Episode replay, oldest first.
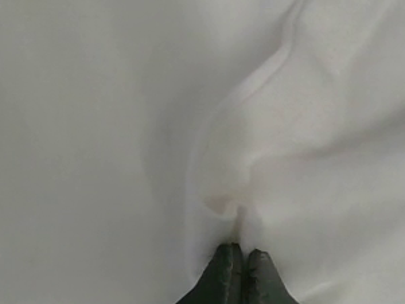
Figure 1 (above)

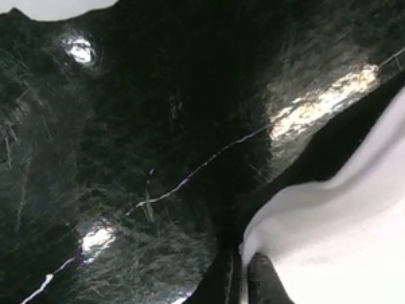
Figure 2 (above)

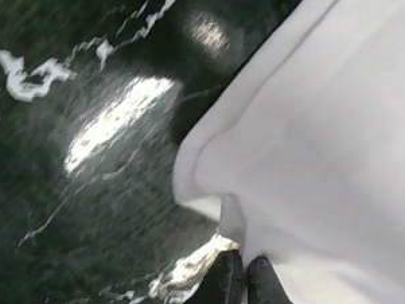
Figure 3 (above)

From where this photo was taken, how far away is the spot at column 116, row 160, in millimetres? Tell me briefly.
About 220 mm.
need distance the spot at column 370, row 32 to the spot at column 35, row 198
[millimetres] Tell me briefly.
About 151 mm.
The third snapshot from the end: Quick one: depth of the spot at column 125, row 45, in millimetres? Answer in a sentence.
I'd say 144 mm.
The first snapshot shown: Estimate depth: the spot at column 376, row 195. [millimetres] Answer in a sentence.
The camera is 151 mm from the spot at column 376, row 195.
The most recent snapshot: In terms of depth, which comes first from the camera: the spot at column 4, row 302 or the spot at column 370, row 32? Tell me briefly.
Looks like the spot at column 370, row 32.
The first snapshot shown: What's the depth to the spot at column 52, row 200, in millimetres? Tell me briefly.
Approximately 146 mm.
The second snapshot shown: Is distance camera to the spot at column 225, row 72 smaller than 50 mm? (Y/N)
N.
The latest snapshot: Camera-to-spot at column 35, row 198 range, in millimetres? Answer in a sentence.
I'd say 223 mm.
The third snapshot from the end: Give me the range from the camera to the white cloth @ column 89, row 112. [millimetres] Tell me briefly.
Close to 145 mm.
